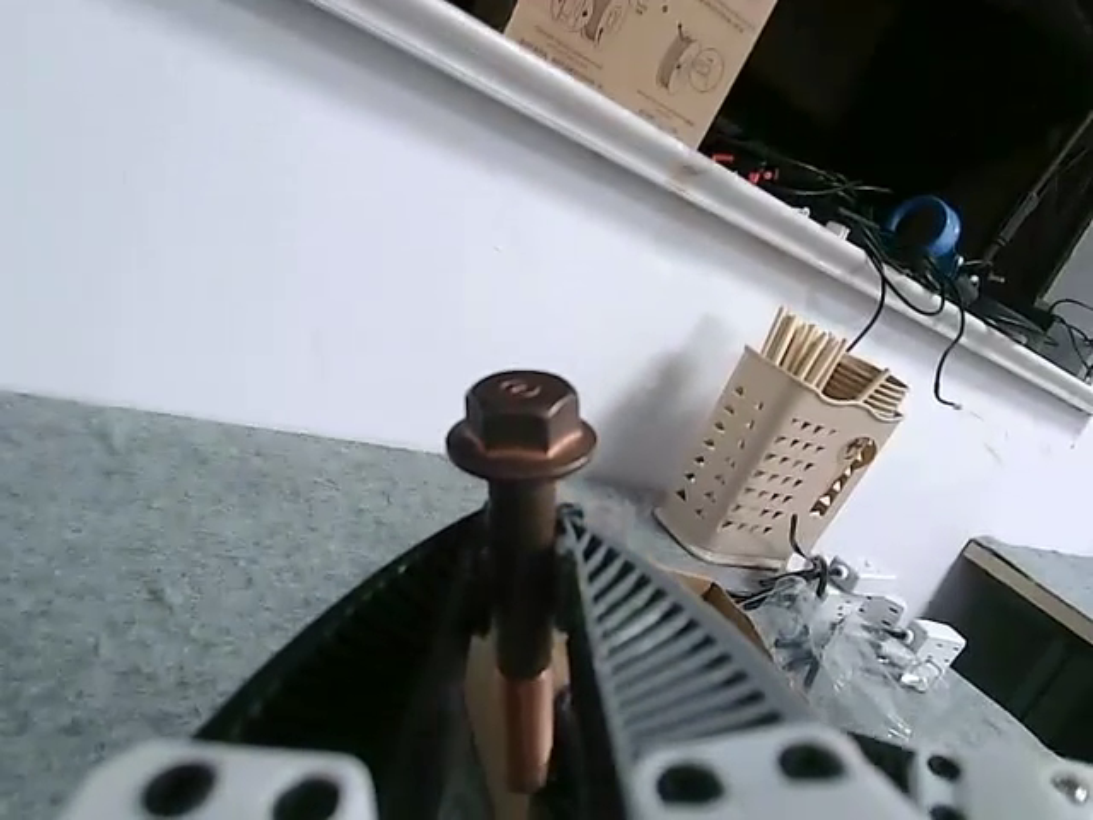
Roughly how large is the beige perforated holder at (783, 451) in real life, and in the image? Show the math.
Actual span ≈ 14.8 cm
Opposite edges: (723, 562), (818, 394)
Apparent span = sqrt((818 - 723)^2 + (562 - 394)^2) = 193 px
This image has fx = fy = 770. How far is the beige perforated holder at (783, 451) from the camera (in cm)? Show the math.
Depth = focal length * actual span / apparent span = 770 * 14.8 / 193 = 59.0 cm
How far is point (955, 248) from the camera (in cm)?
81.9
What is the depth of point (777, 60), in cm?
76.9
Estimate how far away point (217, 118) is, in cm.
38.0
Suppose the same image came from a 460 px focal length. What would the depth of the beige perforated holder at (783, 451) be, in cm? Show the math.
Depth = focal length * actual span / apparent span = 460 * 14.8 / 193 = 35.3 cm
